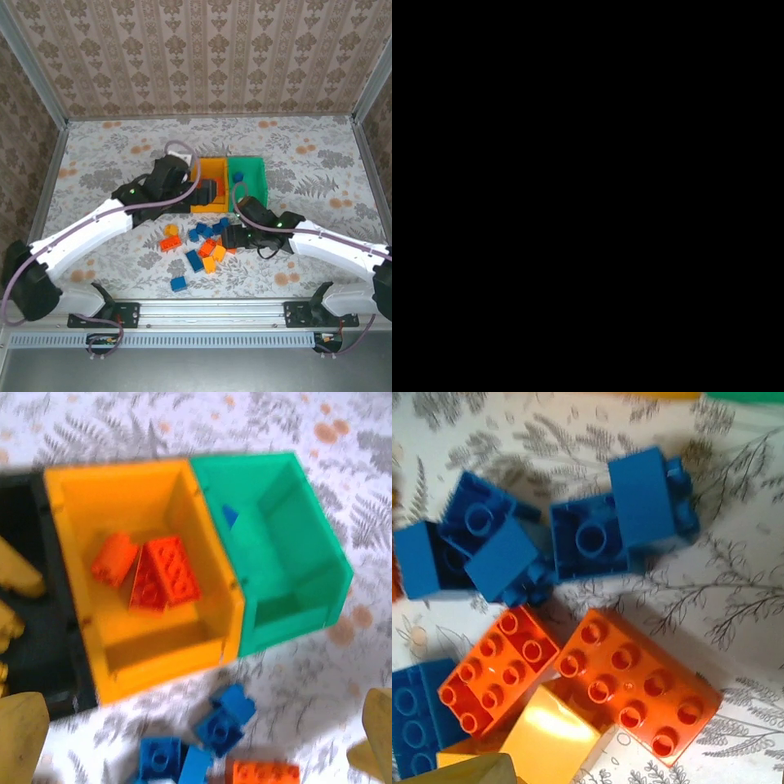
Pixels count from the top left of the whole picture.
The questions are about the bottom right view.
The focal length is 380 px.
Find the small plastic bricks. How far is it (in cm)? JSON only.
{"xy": [637, 683], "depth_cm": 14.6}
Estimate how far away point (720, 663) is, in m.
0.16
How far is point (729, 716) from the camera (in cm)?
15.6
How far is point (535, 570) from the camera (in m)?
0.15
